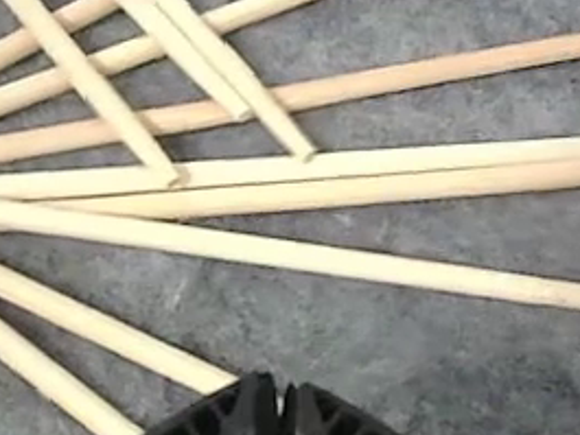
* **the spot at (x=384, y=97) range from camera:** 209 mm
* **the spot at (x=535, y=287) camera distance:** 189 mm
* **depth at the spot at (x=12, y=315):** 187 mm
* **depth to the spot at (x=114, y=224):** 190 mm
